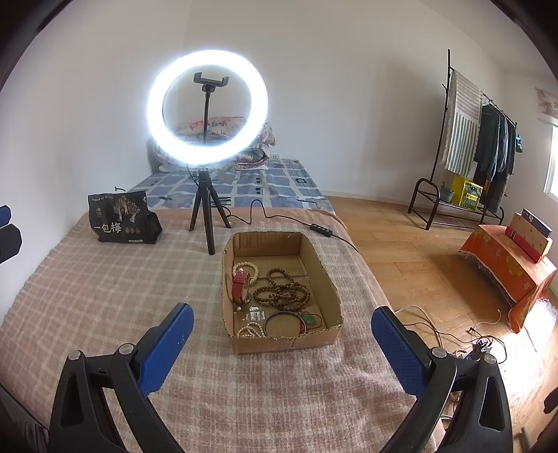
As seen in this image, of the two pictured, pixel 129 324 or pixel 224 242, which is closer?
pixel 129 324

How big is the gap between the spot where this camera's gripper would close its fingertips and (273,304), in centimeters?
25.6

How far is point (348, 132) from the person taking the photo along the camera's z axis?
1593mm

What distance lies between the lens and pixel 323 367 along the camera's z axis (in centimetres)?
28.1

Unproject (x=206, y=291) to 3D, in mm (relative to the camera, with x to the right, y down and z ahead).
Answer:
(-144, 96, 395)

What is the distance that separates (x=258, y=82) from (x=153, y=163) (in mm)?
1140

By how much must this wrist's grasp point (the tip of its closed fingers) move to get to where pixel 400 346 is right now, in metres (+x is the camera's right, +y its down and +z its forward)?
(0.049, 0.007, -0.057)

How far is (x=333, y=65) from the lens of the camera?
4.109ft

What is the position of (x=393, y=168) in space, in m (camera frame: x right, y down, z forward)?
(1.080, -0.703, 1.766)

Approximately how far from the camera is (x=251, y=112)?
0.390m

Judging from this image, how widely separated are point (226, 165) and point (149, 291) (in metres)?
1.026

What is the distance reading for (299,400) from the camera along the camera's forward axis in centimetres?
23.5

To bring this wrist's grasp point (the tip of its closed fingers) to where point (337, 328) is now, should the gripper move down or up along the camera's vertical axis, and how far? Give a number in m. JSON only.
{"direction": "down", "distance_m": 0.084}

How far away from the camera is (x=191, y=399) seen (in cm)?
21.7

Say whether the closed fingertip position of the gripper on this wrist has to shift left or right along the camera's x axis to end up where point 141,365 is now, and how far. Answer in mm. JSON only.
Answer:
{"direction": "left", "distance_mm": 52}

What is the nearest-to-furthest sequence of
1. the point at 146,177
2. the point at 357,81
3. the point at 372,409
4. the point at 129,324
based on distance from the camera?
1. the point at 372,409
2. the point at 129,324
3. the point at 146,177
4. the point at 357,81

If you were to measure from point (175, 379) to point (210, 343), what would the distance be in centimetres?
8.5

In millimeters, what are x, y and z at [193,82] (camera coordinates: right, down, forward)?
(-683, -1256, 1241)

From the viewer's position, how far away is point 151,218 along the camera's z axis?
50.0 centimetres

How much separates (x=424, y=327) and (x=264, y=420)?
0.816 metres

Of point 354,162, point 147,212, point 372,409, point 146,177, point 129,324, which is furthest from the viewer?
point 354,162

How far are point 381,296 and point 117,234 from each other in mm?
705

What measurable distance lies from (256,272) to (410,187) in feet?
6.825

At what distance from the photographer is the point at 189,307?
0.103 meters

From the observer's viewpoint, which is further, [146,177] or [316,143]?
[316,143]

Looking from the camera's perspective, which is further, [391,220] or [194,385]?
[391,220]

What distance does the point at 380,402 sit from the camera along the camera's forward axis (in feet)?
0.722
